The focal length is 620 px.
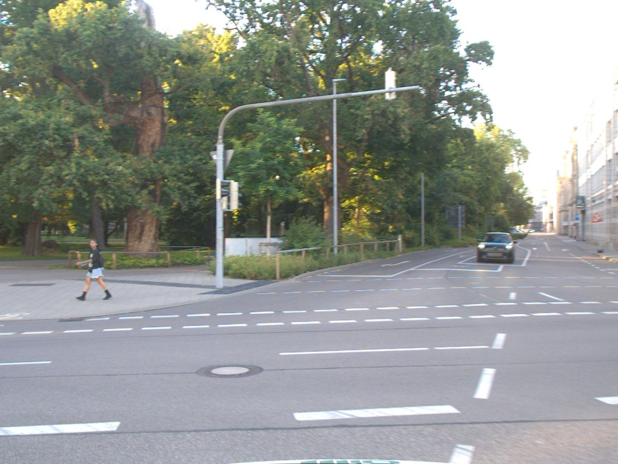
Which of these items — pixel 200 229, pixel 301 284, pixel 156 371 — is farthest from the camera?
pixel 200 229

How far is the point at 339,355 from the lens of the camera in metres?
8.50

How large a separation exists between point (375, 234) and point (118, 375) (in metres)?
35.1

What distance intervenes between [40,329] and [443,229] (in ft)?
164

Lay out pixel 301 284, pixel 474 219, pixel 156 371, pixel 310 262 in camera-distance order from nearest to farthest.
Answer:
pixel 156 371 → pixel 301 284 → pixel 310 262 → pixel 474 219

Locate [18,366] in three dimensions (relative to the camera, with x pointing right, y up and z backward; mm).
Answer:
(-3819, -1682, -8272)

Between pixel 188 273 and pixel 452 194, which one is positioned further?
pixel 452 194

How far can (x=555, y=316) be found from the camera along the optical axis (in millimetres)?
11892

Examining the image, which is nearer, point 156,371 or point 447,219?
point 156,371

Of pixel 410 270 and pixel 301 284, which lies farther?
pixel 410 270

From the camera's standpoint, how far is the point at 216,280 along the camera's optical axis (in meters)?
22.2

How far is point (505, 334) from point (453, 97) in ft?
92.7

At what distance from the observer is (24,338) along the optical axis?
11108 mm

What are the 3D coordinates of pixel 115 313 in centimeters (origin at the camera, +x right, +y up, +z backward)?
(-445, -178, -1443)

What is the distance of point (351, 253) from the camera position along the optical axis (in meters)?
31.4

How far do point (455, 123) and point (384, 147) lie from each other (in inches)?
253

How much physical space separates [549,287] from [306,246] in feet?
34.3

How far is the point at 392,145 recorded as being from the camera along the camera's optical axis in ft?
122

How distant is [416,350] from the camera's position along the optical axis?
870 cm

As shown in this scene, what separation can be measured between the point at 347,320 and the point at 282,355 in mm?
3854

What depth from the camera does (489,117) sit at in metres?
35.9

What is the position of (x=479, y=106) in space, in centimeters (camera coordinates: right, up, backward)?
(922, 645, -3363)

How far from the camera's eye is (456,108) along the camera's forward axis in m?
35.2
